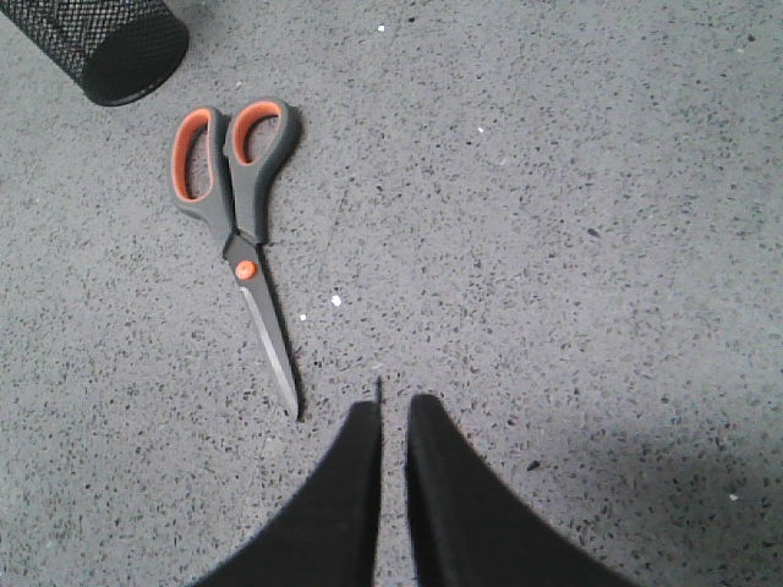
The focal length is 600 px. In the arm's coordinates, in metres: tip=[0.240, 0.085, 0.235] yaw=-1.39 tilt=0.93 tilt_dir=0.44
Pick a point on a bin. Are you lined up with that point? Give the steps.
Bin: at (104, 42)
Going straight down, the gripper lands at: (510, 527)
Gap right in the image: about -0.211 m
Gap up in the image: about 0.297 m
Image right, in the arm's axes = (cos(yaw), sin(yaw)) = (cos(-1.39), sin(-1.39)) = (0.180, -0.984)
Image up, in the arm's axes = (-sin(yaw), cos(yaw)) = (0.984, 0.180)
Move = gap right * image right + gap up * image up = -0.211 * (0.180, -0.984) + 0.297 * (0.984, 0.180) = (0.254, 0.261) m
Target = tip + move = (0.240, 0.085) + (0.254, 0.261) = (0.494, 0.346) m
Length of the move = sqrt(0.254^2 + 0.261^2) = 0.364 m
Lined up (within 0.02 m)? 0.364 >= 0.02, so no
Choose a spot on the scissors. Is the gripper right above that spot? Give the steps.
Scissors: at (235, 228)
Going straight down, the gripper lands at: (510, 527)
Gap right in the image: about -0.119 m
Gap up in the image: about 0.150 m
Image right, in the arm's axes = (cos(yaw), sin(yaw)) = (cos(-1.39), sin(-1.39)) = (0.180, -0.984)
Image up, in the arm's axes = (-sin(yaw), cos(yaw)) = (0.984, 0.180)
Move = gap right * image right + gap up * image up = -0.119 * (0.180, -0.984) + 0.150 * (0.984, 0.180) = (0.126, 0.144) m
Target = tip + move = (0.240, 0.085) + (0.126, 0.144) = (0.366, 0.229) m
Length of the move = sqrt(0.126^2 + 0.144^2) = 0.191 m
Lined up (within 0.02 m)? 0.191 >= 0.02, so no
